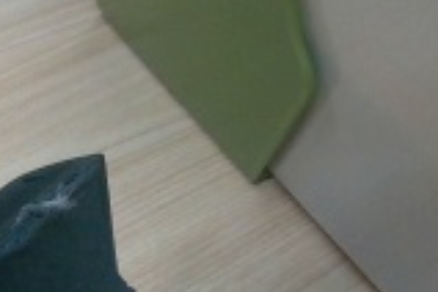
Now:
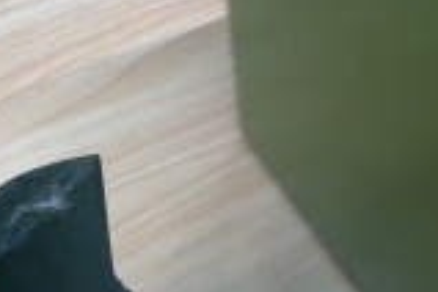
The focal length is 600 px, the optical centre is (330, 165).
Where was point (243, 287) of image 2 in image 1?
[91, 113]
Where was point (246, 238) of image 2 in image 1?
[95, 82]
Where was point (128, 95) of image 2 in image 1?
out of view
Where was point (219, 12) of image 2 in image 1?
out of view
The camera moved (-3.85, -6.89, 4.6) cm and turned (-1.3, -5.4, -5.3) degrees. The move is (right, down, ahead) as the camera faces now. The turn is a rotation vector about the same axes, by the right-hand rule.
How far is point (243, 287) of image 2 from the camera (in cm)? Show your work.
Same point in image 1: (91, 113)
Lens distortion: small
Corrected for the turn = (91, 113) rotated by (1.3, 5.4, 5.3) degrees = (160, 82)
Disparity in y = 82 − 287 = -205 px
Pixels from centre = 82 − 165 = -83 px
Depth = (focal length × move down − pixels from centre × move ahead) / disparity = (600 × (-6.89) − (-83) × 4.6) / (-205) = (-4134 − (-381.8)) / (-205) = -3752.2 / (-205) = 18.3 cm
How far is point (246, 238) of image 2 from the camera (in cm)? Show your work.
Same point in image 1: (95, 82)
Lens distortion: small
Corrected for the turn = (95, 82) rotated by (1.3, 5.4, 5.3) degrees = (166, 53)
Disparity in y = 53 − 238 = -185 px
Pixels from centre = 53 − 165 = -112 px
Depth = (focal length × move down − pixels from centre × move ahead) / disparity = (600 × (-6.89) − (-112) × 4.6) / (-185) = (-4134 − (-515.2)) / (-185) = -3618.8 / (-185) = 19.6 cm
